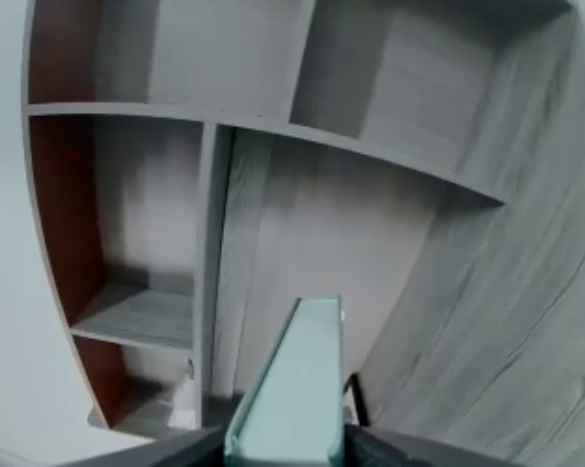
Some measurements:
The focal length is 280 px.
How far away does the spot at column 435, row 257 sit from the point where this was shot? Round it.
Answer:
42 centimetres.
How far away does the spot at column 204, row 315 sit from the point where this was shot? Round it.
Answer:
36 centimetres.
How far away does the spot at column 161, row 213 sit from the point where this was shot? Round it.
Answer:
42 centimetres.
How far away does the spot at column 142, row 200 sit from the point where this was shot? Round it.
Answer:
41 centimetres.
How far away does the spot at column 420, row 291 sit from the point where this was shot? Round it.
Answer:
44 centimetres.
